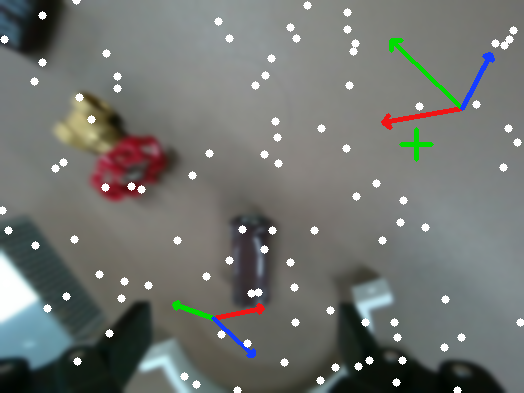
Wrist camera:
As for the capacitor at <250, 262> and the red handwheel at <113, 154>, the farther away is the capacitor.
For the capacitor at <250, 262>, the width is 0.025 m.
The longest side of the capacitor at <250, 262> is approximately 0.068 m.
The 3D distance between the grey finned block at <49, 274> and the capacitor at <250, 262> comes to 0.160 m.
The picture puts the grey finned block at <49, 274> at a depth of 0.244 m.
